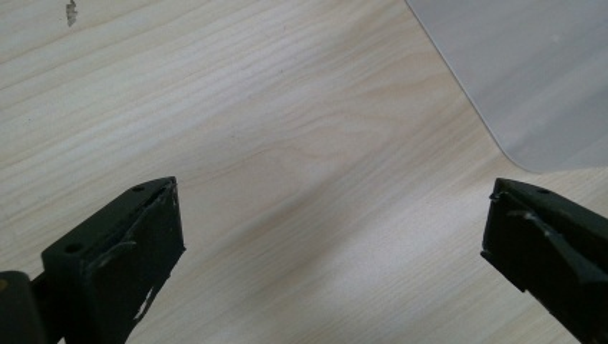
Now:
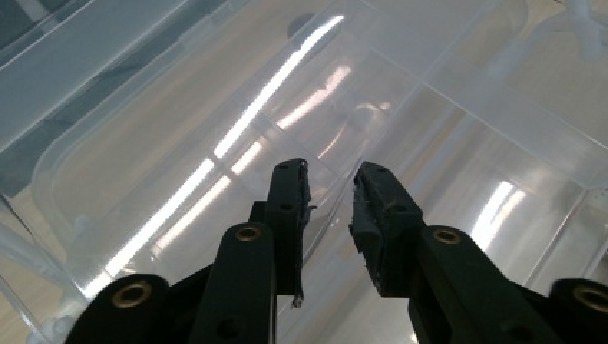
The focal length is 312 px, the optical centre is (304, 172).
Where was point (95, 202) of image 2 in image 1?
out of view
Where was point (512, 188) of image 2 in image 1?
out of view
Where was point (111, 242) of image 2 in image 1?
out of view
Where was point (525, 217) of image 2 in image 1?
out of view
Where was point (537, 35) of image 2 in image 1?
out of view
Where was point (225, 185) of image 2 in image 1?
out of view
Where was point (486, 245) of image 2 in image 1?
out of view
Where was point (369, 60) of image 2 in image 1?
out of view
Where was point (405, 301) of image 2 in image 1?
out of view
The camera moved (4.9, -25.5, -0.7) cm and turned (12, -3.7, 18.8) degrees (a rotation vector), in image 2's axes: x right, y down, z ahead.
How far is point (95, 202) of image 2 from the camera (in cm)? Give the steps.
Match in image 1: out of view, so can't triangulate
Estimated depth ≈ 27.3 cm
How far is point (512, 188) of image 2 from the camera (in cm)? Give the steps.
Match in image 1: out of view, so can't triangulate
Estimated depth ≈ 26.4 cm
